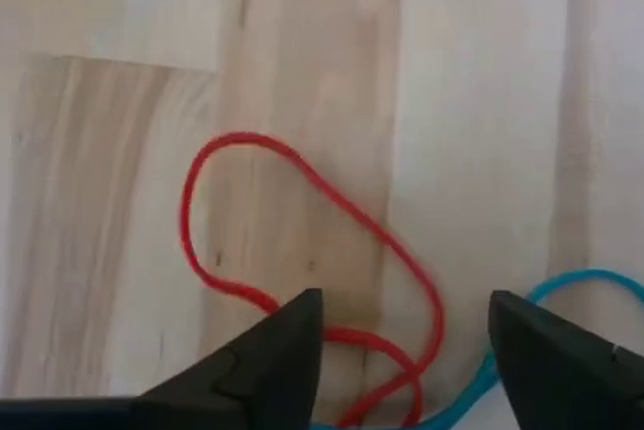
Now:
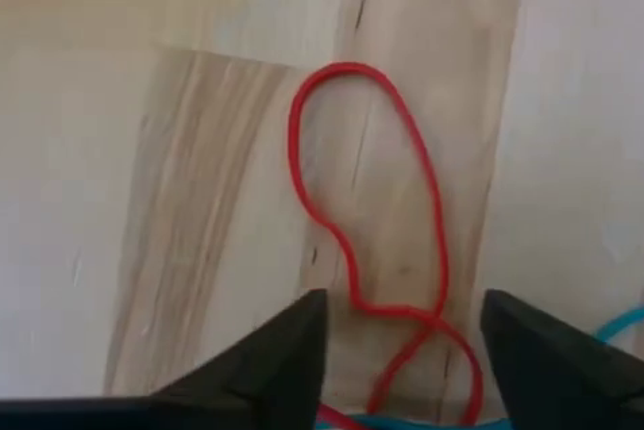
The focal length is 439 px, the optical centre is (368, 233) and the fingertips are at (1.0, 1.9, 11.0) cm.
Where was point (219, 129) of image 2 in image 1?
[104, 137]
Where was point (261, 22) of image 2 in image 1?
[139, 23]
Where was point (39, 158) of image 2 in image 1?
out of view
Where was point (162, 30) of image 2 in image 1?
[29, 36]
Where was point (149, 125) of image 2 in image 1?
[25, 139]
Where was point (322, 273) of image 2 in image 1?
[228, 275]
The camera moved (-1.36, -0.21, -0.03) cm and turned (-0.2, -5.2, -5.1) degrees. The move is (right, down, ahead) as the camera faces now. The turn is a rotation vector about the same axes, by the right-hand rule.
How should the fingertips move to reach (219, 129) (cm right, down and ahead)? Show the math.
Same point in image 1: (104, 137)
Lens distortion: small
With the camera's turn undone = (104, 137) rotated by (0.2, 5.2, 5.1) degrees = (164, 120)
Disparity in x = 164 − 219 = -55 px
Pixels from centre = 164 − 368 = -204 px
Depth = (focal length × move right − pixels from centre × move ahead) ÷ disparity = (439 × (-1.36) − (-204) × (-0.03)) ÷ (-55) = (-597.04 − 6.12) ÷ (-55) = -603.16 ÷ (-55) = 11.0 cm
Right of the camera = (x − centre x) × depth ÷ focal length = (219 − 368) × 11.0 ÷ 439 = -3.7 cm
Down from the camera = (y − centre y) × depth ÷ focal length = (129 − 233) × 11.0 ÷ 439 = -2.6 cm
From the fingertips = (right, down, depth) − fingertips = (-3.7, -2.6, 11.0) − (1.0, 1.9, 11.0) = (-4.7, -4.5, 0.0) cm
Would closing now pinch that exact spot? no
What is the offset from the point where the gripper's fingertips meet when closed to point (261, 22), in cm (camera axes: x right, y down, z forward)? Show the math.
Same point in image 1: (139, 23)
Lens distortion: small
With the camera's turn undone = (139, 23) rotated by (0.2, 5.2, 5.1) degrees = (206, 12)
Disparity in x = 206 − 261 = -55 px
Pixels from centre = 206 − 368 = -162 px
Depth = (focal length × move right − pixels from centre × move ahead) ÷ disparity = (439 × (-1.36) − (-162) × (-0.03)) ÷ (-55) = (-597.04 − 4.86) ÷ (-55) = -601.9 ÷ (-55) = 10.9 cm
Right of the camera = (x − centre x) × depth ÷ focal length = (261 − 368) × 10.9 ÷ 439 = -2.7 cm
Down from the camera = (y − centre y) × depth ÷ focal length = (22 − 233) × 10.9 ÷ 439 = -5.2 cm
From the fingertips = (right, down, depth) − fingertips = (-2.7, -5.2, 10.9) − (1.0, 1.9, 11.0) = (-3.7, -7.1, -0.1) cm
Would closing now pinch that exact spot? no
